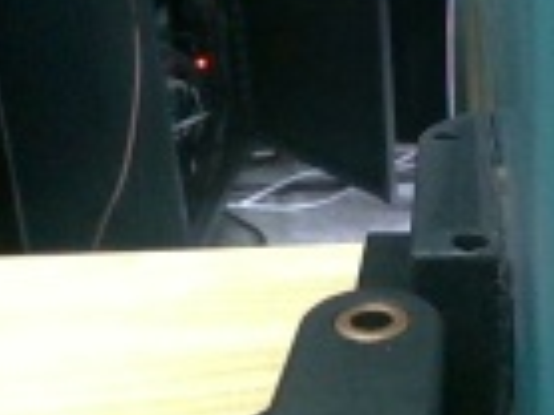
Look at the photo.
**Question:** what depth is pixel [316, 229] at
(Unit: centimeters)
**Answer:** 185.6

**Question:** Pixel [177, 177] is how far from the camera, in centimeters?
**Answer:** 154.1

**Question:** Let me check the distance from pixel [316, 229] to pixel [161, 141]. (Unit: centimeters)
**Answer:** 49.3

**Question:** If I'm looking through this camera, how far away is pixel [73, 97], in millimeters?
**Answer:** 1419

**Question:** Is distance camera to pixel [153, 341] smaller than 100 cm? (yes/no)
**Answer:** Yes

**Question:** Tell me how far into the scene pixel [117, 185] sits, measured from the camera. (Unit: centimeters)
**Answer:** 146.1

